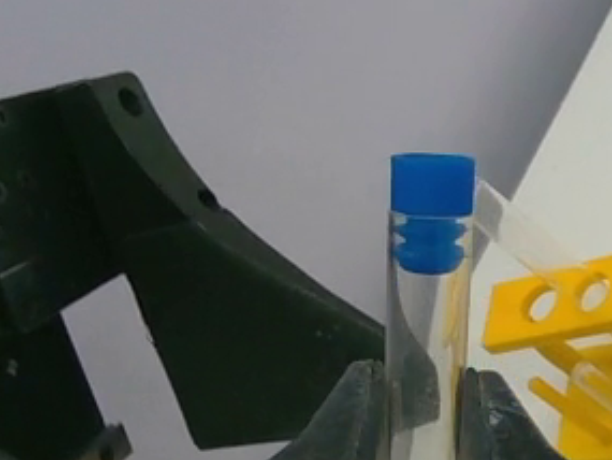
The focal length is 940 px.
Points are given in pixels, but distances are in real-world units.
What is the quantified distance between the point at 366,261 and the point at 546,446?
1.917 ft

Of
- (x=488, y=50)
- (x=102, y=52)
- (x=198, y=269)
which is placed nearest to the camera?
(x=198, y=269)

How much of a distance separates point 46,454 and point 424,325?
0.127 meters

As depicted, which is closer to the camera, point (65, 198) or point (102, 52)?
point (65, 198)

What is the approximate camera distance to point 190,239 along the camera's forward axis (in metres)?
0.231

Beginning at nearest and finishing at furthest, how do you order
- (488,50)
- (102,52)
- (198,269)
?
(198,269) < (102,52) < (488,50)

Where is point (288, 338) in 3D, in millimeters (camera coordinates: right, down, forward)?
(-3, 26, 228)

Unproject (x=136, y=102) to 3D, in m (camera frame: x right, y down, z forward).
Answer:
(-0.042, -0.032, 0.246)

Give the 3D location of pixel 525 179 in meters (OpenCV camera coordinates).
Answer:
(0.163, -0.038, 0.679)

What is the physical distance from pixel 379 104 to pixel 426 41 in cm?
6.3

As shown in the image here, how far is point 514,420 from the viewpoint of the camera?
0.371 ft

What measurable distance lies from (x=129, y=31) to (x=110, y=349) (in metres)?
0.195

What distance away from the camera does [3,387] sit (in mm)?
221

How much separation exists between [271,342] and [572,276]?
10.49 inches

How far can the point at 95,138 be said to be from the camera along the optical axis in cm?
23.5

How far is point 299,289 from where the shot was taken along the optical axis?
0.223m

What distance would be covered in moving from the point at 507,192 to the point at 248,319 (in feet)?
1.796

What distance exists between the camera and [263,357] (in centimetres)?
23.2

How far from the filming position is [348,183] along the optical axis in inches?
26.54

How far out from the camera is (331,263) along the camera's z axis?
26.53 inches

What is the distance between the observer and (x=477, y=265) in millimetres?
667
